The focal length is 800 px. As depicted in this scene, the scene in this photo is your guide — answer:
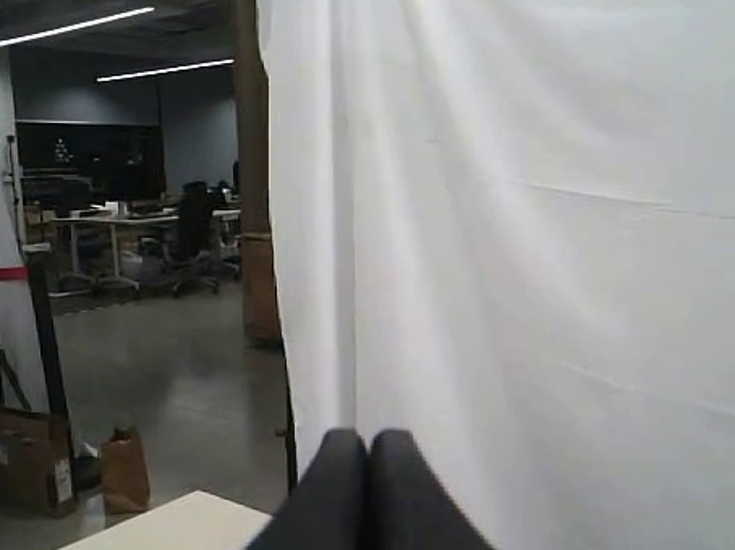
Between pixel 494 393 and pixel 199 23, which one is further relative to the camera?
pixel 199 23

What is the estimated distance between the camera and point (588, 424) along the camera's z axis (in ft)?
3.905

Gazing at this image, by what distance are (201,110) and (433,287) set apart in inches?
215.26

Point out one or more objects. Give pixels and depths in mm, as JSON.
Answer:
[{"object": "white curtain", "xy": [593, 254], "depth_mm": 1155}]

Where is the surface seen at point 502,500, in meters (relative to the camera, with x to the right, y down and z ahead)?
(0.214, 0.358, 1.267)

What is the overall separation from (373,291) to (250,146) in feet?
14.041

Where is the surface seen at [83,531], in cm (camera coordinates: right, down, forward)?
(-103.9, 93.9, 289.6)

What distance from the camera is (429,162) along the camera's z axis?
125.0 cm

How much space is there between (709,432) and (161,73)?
5.877m

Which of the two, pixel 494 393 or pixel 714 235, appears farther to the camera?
pixel 494 393

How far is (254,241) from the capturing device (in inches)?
215.14

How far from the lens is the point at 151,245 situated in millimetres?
6304

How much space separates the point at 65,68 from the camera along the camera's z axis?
5861 millimetres

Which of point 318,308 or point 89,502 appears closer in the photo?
point 318,308

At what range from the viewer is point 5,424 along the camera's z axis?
10.096ft

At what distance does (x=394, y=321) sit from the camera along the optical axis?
4.142 feet

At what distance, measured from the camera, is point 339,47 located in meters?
1.210

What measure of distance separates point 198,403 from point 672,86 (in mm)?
3478
